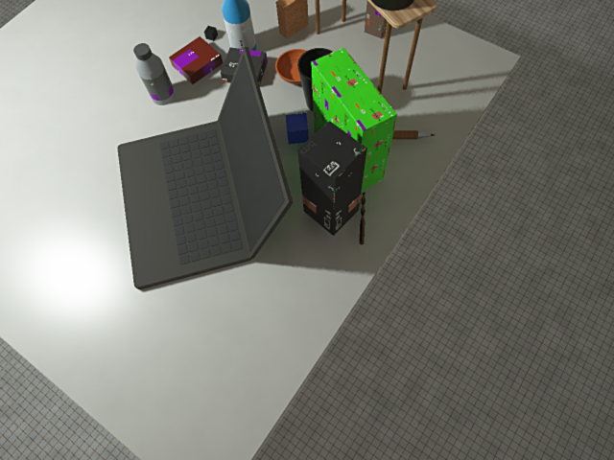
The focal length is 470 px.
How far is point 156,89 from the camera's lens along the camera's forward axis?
93.0 centimetres

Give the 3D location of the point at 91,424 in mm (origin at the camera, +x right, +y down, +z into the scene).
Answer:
(-716, 646, 1558)

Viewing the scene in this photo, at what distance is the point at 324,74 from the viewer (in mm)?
740

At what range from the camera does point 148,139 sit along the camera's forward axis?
0.926 meters

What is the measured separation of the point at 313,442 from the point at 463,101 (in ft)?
3.737

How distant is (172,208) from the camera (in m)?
0.862

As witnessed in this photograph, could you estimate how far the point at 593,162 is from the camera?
188.3 centimetres

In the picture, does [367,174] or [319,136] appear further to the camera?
[367,174]

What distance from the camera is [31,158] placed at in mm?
933

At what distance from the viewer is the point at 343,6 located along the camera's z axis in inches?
39.79

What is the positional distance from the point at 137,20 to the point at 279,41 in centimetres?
33.8

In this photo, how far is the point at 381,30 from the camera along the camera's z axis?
1004mm

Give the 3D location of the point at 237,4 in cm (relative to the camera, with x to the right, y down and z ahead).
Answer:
(-13.5, -43.7, 90.7)

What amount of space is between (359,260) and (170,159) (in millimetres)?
411

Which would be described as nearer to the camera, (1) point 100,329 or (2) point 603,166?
(1) point 100,329

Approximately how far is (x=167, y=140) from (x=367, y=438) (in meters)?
1.132

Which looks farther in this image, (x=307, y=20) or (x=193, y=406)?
(x=307, y=20)
